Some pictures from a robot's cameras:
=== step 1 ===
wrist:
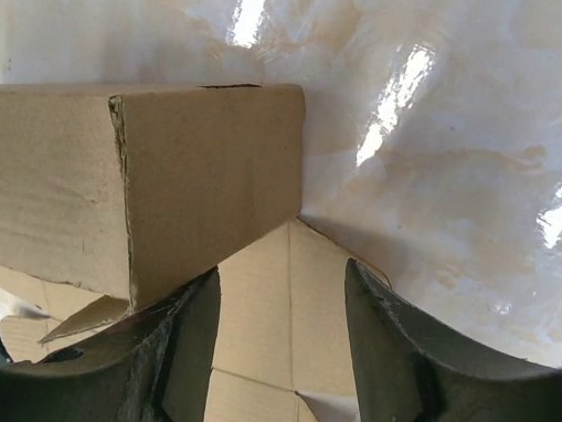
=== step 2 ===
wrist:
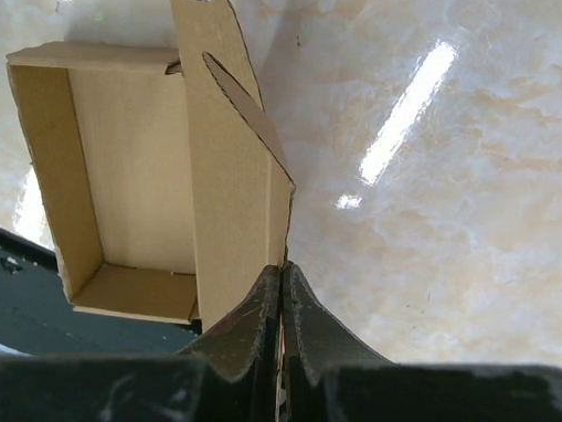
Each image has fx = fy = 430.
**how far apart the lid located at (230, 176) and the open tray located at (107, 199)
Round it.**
Close to 6 inches.

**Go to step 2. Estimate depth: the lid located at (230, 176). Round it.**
It's 8 inches away.

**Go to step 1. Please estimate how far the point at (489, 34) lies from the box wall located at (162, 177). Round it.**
Approximately 4 inches.

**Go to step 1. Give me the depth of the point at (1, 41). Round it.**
Depth: 9 inches.

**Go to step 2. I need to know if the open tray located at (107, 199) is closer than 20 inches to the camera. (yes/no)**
yes

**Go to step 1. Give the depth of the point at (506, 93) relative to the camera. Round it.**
Approximately 5 inches.

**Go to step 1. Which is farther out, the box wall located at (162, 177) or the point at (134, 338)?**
The box wall located at (162, 177) is deeper.

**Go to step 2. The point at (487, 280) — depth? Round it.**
About 13 inches from the camera.

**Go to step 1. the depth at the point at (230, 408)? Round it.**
I'd say 9 inches.

